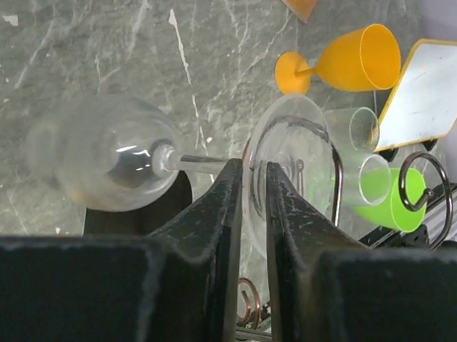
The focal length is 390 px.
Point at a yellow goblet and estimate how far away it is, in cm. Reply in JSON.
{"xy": [363, 70], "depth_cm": 45.9}
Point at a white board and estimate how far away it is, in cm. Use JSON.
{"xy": [442, 70], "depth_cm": 67.4}
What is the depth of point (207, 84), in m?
0.520
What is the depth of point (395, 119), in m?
0.665
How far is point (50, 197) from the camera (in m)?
0.401
